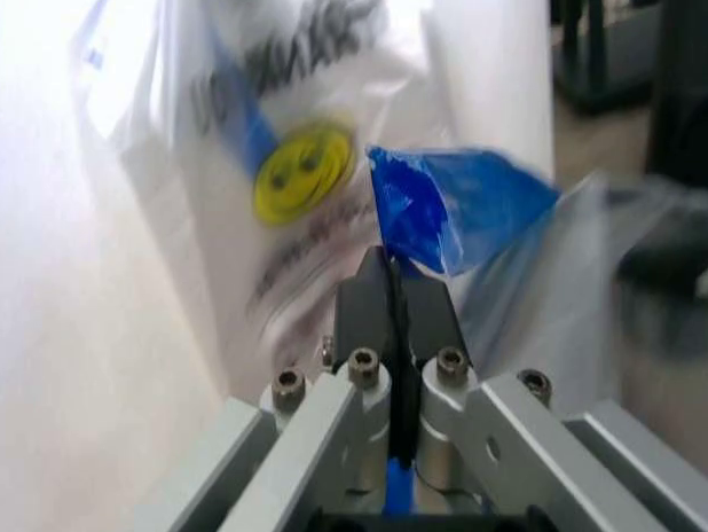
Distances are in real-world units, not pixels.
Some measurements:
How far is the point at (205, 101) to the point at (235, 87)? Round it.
0.05 meters.
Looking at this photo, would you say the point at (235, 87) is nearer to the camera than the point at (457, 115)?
Yes.
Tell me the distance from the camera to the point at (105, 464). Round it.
0.37 meters.
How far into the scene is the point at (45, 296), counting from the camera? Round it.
0.31 meters.
